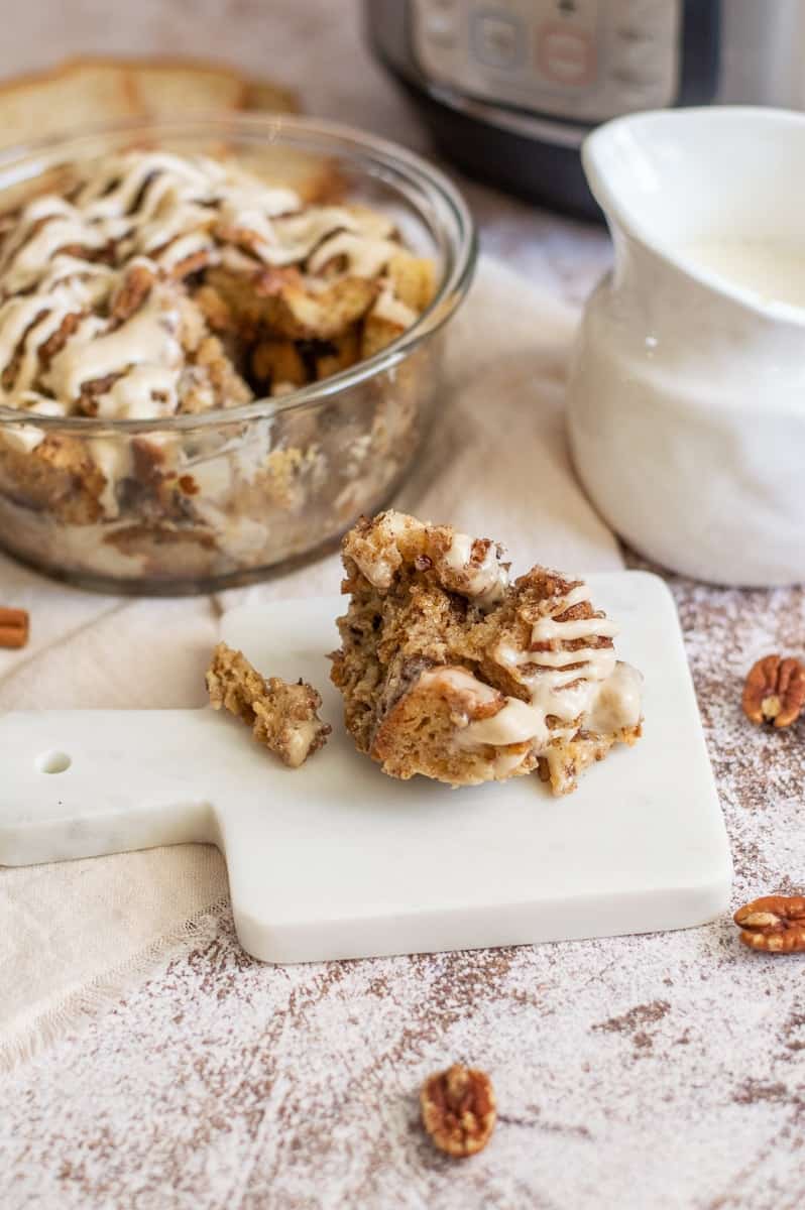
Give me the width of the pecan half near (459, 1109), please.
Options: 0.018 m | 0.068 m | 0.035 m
0.018 m
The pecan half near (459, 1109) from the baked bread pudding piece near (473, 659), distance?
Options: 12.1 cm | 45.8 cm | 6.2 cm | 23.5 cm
12.1 cm
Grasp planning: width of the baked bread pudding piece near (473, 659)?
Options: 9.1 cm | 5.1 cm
9.1 cm
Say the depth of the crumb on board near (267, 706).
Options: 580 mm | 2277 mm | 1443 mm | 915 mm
580 mm
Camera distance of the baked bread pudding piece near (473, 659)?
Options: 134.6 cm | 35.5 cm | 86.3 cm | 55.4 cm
55.4 cm
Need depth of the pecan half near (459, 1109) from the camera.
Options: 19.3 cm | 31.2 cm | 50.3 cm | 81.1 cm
50.3 cm
